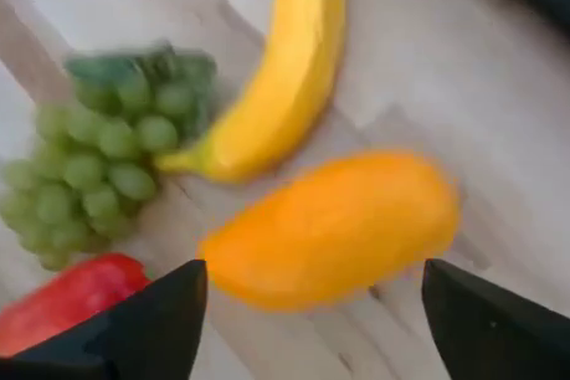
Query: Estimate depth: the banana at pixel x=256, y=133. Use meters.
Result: 0.197m.
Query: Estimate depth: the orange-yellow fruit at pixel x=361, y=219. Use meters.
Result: 0.161m.
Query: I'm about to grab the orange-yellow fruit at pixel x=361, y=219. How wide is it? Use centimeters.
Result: About 5.3cm.
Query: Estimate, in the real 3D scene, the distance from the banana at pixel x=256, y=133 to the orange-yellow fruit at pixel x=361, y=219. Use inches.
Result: Straight line: 2.7in.
